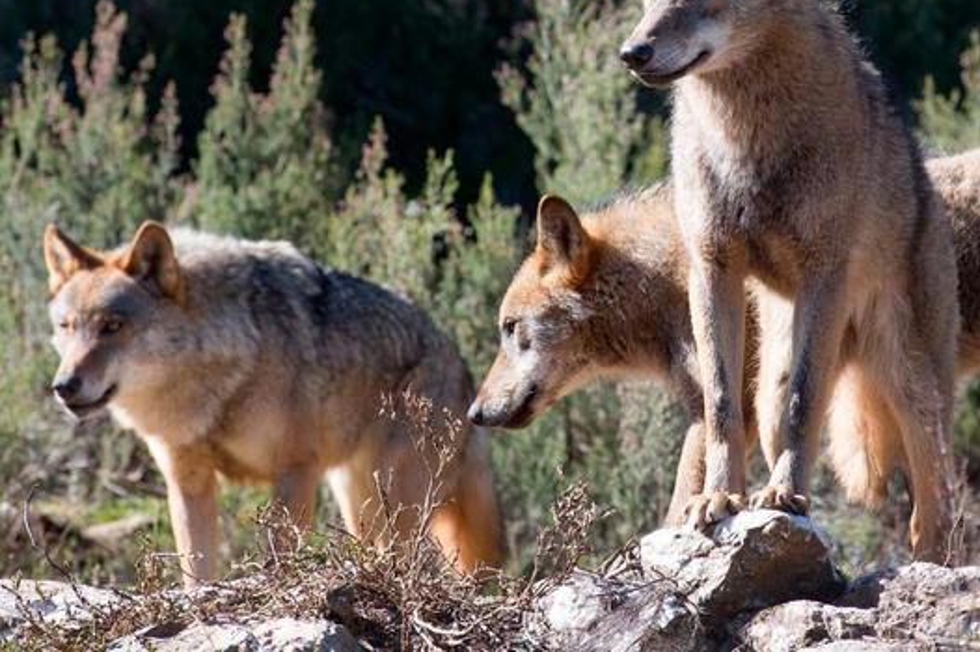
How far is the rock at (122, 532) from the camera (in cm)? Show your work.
Edge pixels: (85, 537), (155, 518)
True size ≈ 32.0 cm
Size in the image = √((155 - 85)² + (537 - 518)²) = 73 px
Focal length ≈ 4190 px
Distance = focal length × true size / size in the image = 4190 × 32.0 / 73 = 1836.7 cm
